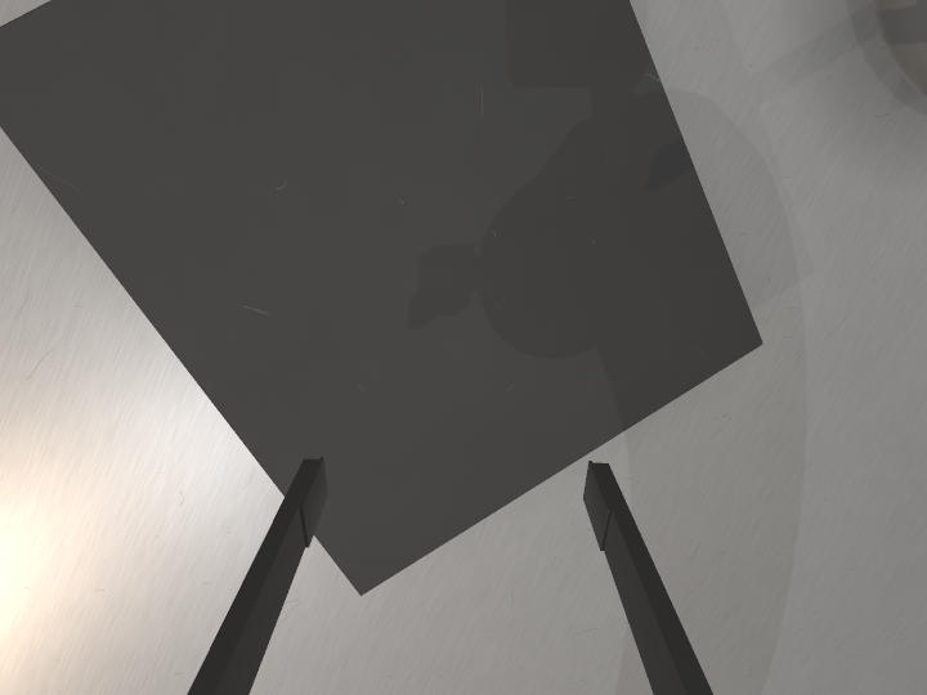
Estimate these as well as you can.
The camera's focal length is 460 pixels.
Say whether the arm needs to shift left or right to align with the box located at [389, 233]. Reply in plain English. Relative to the gripper, the box located at [389, 233] is on the left.
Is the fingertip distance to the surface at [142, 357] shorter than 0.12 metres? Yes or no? No
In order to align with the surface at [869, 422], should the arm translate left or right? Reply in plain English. Horizontally, the surface at [869, 422] is offset from the gripper to the right.
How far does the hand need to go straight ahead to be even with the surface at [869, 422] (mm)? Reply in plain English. The gripper's remaining advance to be level with the surface at [869, 422] is 145 millimetres.
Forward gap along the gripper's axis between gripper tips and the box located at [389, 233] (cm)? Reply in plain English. Measured along the approach axis, the fingertips are short of the box located at [389, 233] by 9.2 centimetres.
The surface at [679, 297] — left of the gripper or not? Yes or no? No
